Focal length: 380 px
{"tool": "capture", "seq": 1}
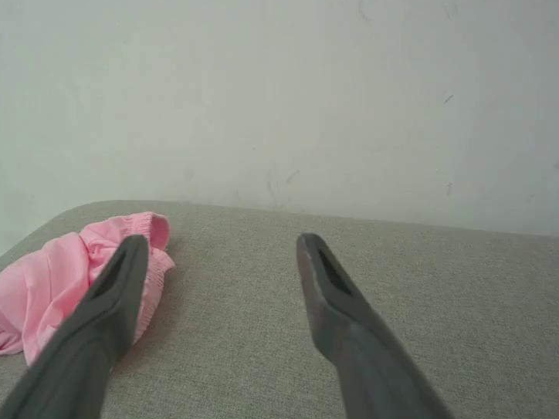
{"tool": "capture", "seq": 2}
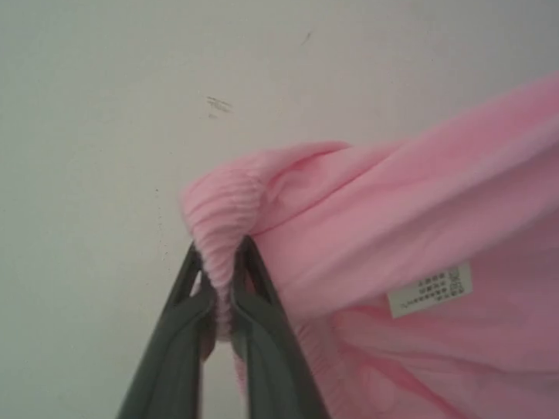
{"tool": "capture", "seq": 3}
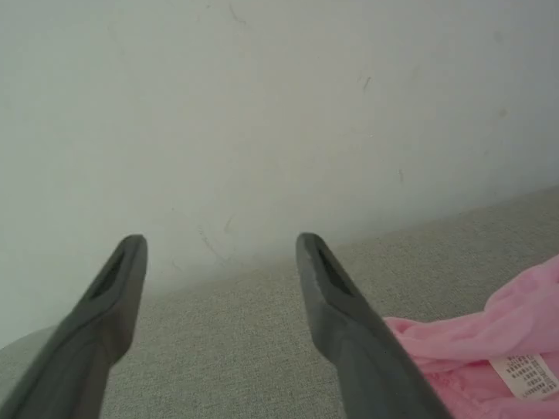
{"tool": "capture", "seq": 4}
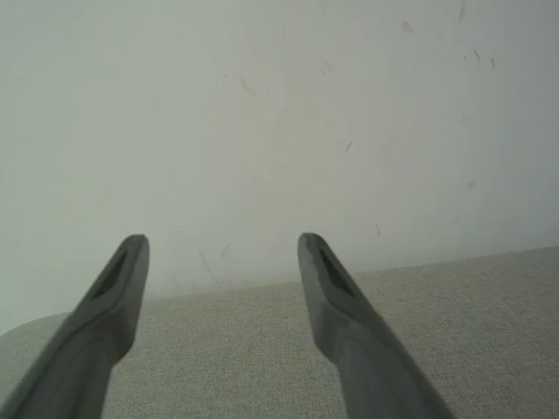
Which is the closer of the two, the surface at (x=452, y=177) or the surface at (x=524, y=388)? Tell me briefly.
The surface at (x=524, y=388), I think.

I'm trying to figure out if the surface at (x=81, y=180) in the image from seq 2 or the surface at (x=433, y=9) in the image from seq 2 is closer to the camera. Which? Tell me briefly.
The surface at (x=81, y=180) in the image from seq 2, by the look of it.

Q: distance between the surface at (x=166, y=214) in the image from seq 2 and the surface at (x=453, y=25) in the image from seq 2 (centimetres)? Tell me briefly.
Looks like 20.8 cm.

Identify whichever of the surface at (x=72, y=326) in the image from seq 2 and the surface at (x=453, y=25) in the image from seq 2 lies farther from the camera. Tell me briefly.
That would be the surface at (x=453, y=25) in the image from seq 2.

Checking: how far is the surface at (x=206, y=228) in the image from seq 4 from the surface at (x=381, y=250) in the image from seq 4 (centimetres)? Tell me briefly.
Just about 25.6 cm.

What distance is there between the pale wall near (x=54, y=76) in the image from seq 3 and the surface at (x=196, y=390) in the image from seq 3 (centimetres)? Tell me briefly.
The distance is about 32.8 cm.

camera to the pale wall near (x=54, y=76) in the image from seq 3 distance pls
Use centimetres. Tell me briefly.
It's roughly 35.7 cm from the lens.

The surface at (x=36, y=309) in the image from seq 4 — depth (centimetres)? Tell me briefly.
The depth is 60.1 cm.

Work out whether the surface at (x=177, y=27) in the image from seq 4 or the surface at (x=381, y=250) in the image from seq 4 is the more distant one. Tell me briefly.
The surface at (x=381, y=250) in the image from seq 4 is the farther one.

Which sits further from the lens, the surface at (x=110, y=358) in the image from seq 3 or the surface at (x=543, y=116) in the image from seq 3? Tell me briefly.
Farther: the surface at (x=543, y=116) in the image from seq 3

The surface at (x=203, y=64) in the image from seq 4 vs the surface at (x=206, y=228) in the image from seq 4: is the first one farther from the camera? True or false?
False.

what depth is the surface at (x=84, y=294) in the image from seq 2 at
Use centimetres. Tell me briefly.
The surface at (x=84, y=294) in the image from seq 2 sits about 19.0 cm away.

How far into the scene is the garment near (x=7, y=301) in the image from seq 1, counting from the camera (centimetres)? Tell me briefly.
27.4 cm, roughly.

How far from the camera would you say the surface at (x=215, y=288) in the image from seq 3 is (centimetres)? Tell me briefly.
Estimated at 39.4 cm.

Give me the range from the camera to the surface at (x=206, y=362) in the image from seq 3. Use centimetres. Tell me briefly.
That's 30.9 cm.

